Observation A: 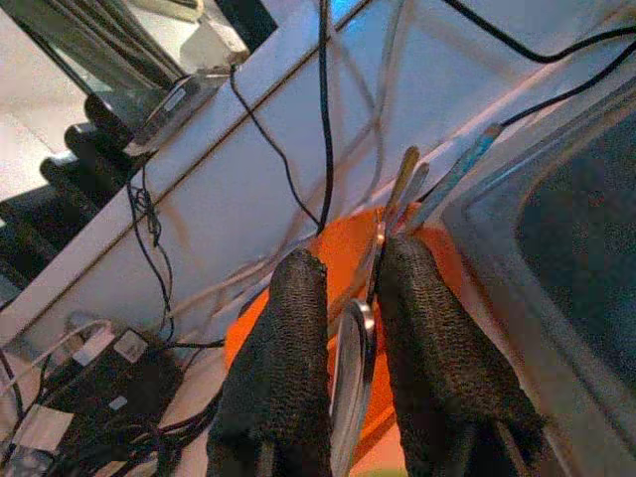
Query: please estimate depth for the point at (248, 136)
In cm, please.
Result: Somewhere near 43.3 cm.
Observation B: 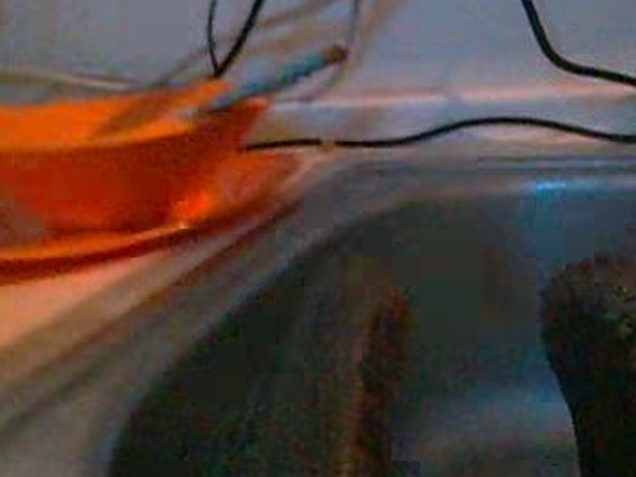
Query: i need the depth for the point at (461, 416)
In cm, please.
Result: Roughly 43.8 cm from the viewpoint.
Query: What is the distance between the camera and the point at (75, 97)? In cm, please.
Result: About 62.3 cm.
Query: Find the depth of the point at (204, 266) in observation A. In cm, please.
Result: The point at (204, 266) in observation A sits about 51.6 cm away.
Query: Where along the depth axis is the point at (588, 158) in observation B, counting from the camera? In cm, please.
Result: The point at (588, 158) in observation B sits about 43.5 cm away.
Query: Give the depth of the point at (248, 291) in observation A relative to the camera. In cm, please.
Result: Looks like 50.4 cm.
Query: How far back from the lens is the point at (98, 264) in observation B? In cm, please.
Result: Around 36.9 cm.
